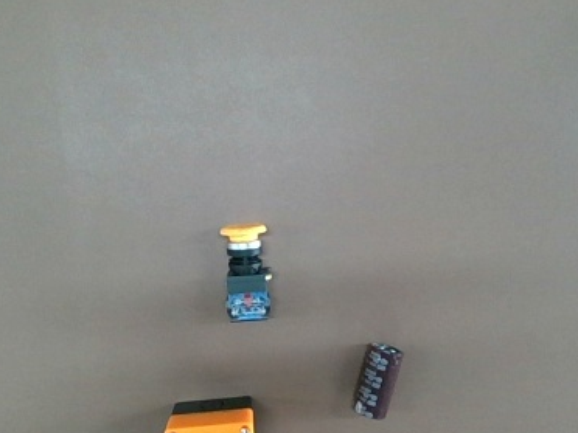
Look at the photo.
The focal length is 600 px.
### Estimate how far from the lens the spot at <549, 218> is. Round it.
54 centimeters.

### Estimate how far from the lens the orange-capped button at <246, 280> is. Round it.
50 centimeters.

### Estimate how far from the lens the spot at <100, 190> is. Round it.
51 centimeters.

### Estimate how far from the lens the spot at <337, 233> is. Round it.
53 centimeters.

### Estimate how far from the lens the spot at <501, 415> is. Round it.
55 centimeters.

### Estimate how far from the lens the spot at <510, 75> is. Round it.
53 centimeters.

